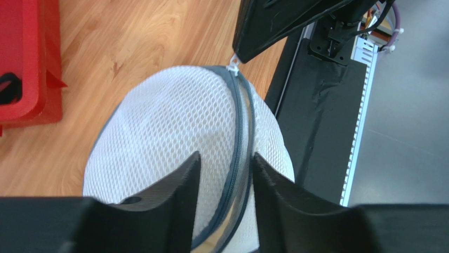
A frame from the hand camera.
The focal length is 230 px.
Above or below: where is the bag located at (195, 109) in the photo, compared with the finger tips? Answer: above
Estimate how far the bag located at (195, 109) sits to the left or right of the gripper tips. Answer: 2.3 centimetres to the left
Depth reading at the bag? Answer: about 16.3 centimetres
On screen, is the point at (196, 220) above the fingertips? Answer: no
